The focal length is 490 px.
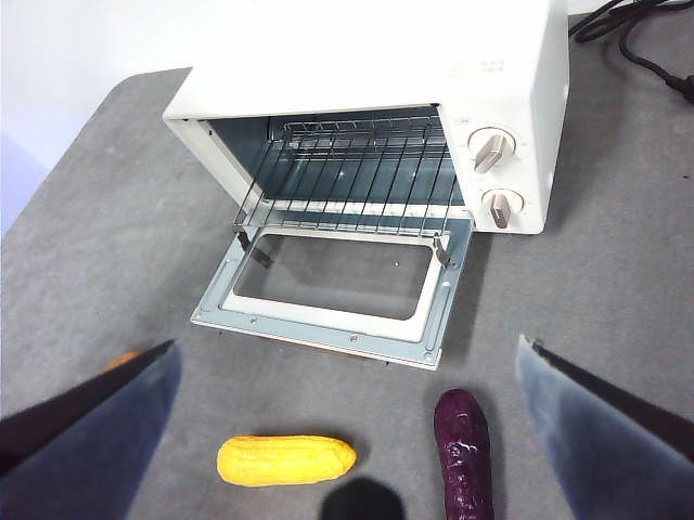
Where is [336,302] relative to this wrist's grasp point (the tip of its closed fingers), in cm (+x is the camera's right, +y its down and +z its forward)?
(-2.1, 2.4, 41.7)

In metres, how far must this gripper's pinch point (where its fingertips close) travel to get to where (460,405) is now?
0.302

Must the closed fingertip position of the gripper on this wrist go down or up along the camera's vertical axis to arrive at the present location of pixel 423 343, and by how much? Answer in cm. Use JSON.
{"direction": "down", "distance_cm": 5.1}

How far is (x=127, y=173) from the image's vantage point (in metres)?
0.841

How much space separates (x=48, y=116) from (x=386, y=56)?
3.712 ft

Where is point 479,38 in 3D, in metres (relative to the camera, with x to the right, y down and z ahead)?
(0.096, -0.171, 0.382)

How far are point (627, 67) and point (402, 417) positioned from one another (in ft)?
1.595

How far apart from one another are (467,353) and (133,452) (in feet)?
1.302

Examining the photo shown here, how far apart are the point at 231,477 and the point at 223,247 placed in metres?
0.312

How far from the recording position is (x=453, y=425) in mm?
396

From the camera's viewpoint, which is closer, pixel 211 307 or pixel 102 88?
pixel 211 307

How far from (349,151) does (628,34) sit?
1.201 ft

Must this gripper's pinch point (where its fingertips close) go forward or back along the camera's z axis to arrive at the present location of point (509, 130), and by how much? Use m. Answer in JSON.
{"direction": "forward", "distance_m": 0.238}

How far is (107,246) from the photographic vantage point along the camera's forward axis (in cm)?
75.0

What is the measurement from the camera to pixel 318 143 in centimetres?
65.2

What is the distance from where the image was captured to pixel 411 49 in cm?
40.6

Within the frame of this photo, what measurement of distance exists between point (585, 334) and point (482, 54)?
25.6 cm

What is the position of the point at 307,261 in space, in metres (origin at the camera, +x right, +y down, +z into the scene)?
(-0.059, 0.004, 0.599)

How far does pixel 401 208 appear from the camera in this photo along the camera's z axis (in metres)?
0.520

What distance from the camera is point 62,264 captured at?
76.4 cm

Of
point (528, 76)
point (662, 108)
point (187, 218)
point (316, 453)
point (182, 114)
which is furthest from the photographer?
point (187, 218)

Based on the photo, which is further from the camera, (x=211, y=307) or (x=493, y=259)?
(x=211, y=307)

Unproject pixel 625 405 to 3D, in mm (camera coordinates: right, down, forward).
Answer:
(52, 29, 96)

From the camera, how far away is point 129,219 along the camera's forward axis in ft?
2.524

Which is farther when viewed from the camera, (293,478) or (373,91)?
(293,478)

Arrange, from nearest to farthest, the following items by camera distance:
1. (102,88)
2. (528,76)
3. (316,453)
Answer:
(528,76) → (316,453) → (102,88)

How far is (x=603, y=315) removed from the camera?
17.36 inches
